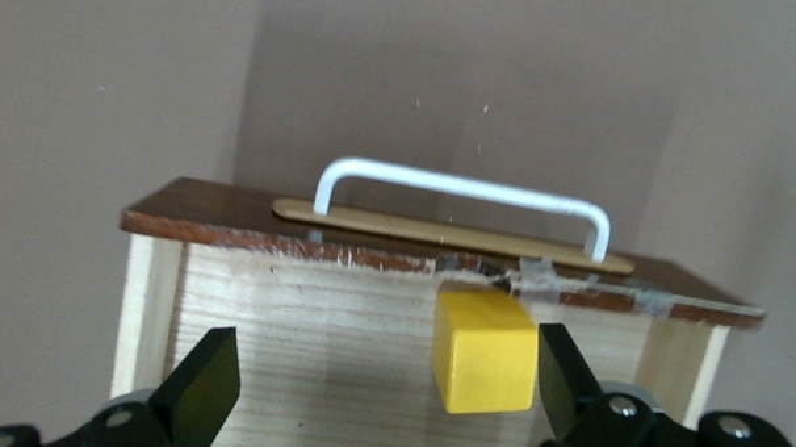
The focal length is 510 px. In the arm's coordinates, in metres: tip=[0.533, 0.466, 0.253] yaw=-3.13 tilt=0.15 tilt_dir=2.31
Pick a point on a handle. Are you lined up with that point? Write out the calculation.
Handle: pixel (346, 167)
Where the gripper would land: (382, 238)
Error right in the image ≈ -0.017 m
Error up in the image ≈ 0.027 m
Image right, in the arm's axes = (cos(yaw), sin(yaw)) = (cos(-3.13), sin(-3.13)) = (-1.000, -0.012)
Image up, in the arm's axes = (-sin(yaw), cos(yaw)) = (0.012, -1.000)
Move = error right × image right + error up × image up = -0.017 × (-1.000, -0.012) + 0.027 × (0.012, -1.000) = (0.017, -0.027) m
Target = tip + move = (0.533, 0.466) + (0.017, -0.027) = (0.550, 0.439) m
Distance to move = √(0.017² + (-0.027)²) = 0.032 m
Lined up (within 0.02 m)? 0.032 ≥ 0.02, so no
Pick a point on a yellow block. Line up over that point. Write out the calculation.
Yellow block: pixel (486, 334)
Where the gripper would land: (382, 238)
Error right in the image ≈ 0.053 m
Error up in the image ≈ -0.060 m
Image right, in the arm's axes = (cos(yaw), sin(yaw)) = (cos(-3.13), sin(-3.13)) = (-1.000, -0.012)
Image up, in the arm's axes = (-sin(yaw), cos(yaw)) = (0.012, -1.000)
Move = error right × image right + error up × image up = 0.053 × (-1.000, -0.012) + (-0.060) × (0.012, -1.000) = (-0.054, 0.059) m
Target = tip + move = (0.533, 0.466) + (-0.054, 0.059) = (0.479, 0.525) m
Distance to move = √((-0.054)² + 0.059²) = 0.080 m
Lined up before moving (within 0.02 m)? 0.080 ≥ 0.02, so no
